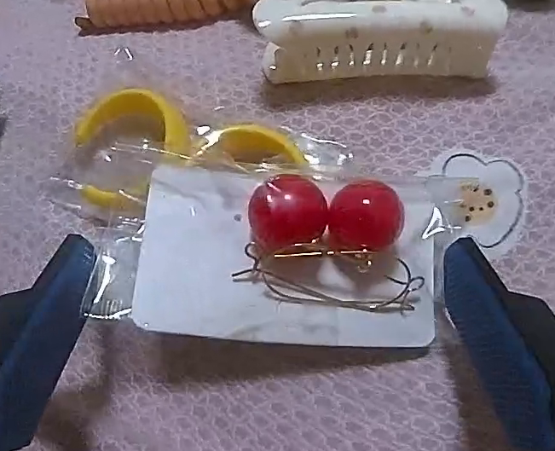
Query: Need depth of the surface at (363, 388) from the camera.
A. 4.8 inches
B. 18.0 inches
C. 9.2 inches
Result: A
Query: Which has the larger depth value, the surface at (275, 334) or the surface at (340, 75)?
A. the surface at (275, 334)
B. the surface at (340, 75)
Result: B
Query: The surface at (217, 442) further away than the surface at (146, 151)?
A. No
B. Yes
Result: A
Query: If I'm looking through this camera, how far away is the surface at (436, 419)?
A. 9.8 inches
B. 4.5 inches
Result: B
Query: Looking at this photo, what's the depth of the surface at (515, 202)?
A. 3.1 inches
B. 5.2 inches
C. 1.8 inches
D. 8.9 inches
Result: B
Query: Tell me the distance between the surface at (340, 75) and the surface at (146, 151).
A. 2.5 inches
B. 4.9 inches
Result: A
